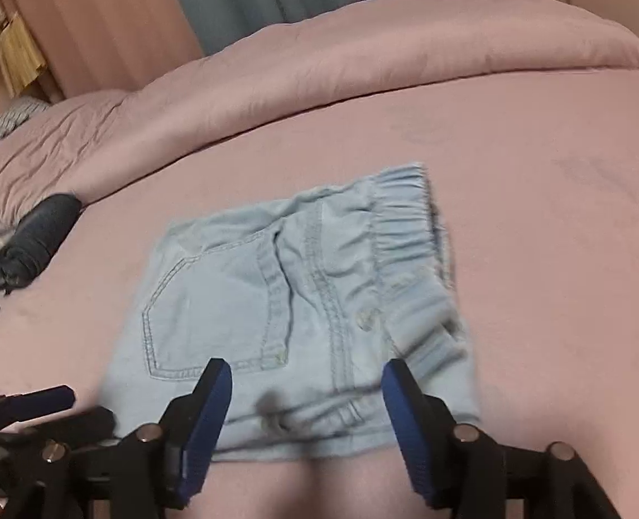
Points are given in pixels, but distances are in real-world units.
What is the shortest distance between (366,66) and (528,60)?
24.8 cm

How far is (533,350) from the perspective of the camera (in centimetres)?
14.0

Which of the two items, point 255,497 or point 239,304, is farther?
point 239,304

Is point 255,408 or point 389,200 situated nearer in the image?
point 255,408

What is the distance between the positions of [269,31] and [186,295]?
3.357 feet

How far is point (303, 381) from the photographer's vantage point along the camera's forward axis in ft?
0.497

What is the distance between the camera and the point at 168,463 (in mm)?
64

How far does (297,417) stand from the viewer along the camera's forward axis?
0.144m

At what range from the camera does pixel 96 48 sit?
1061mm

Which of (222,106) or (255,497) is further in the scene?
(222,106)

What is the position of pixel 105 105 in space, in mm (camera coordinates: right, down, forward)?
(-790, -589, 1014)

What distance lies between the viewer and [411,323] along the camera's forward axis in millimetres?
145

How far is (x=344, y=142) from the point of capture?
37.5 cm

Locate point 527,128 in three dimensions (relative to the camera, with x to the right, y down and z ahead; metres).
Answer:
(0.204, -0.132, 0.276)

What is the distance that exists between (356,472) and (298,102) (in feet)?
1.596

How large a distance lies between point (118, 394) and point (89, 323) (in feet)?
0.498

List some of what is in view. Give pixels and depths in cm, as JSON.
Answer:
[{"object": "dark rolled garment", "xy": [36, 239], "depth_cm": 48.8}]

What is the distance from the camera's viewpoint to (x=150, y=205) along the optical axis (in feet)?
1.549
